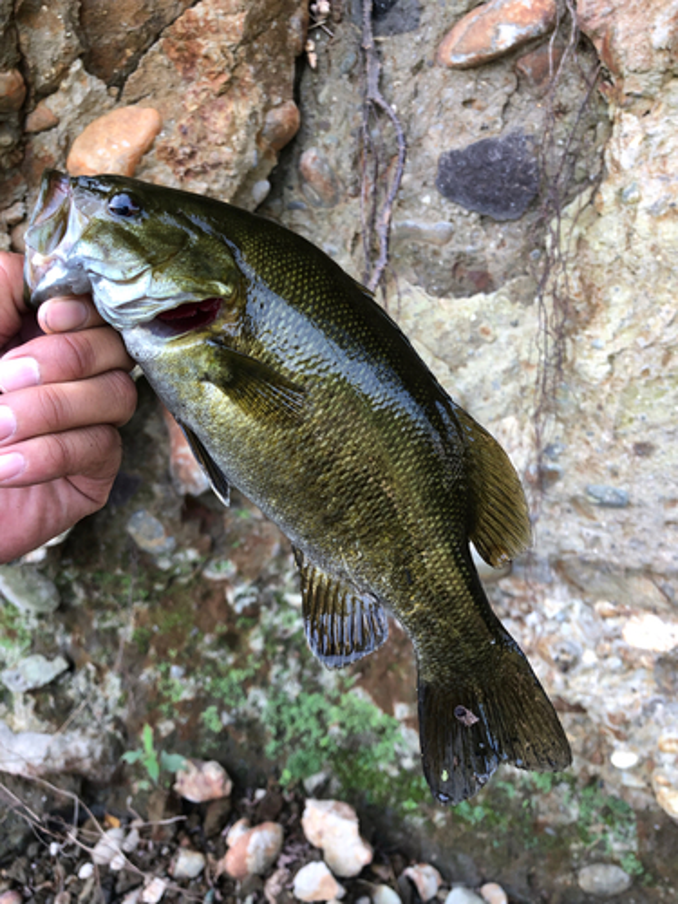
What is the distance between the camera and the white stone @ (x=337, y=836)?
approx. 50.8 centimetres
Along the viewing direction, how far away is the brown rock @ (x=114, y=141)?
approx. 44.1 centimetres
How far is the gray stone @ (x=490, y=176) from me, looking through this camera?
approx. 45.8 centimetres
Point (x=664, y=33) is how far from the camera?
approx. 40.4 centimetres
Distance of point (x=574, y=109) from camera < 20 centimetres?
no
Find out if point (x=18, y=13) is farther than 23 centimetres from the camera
yes
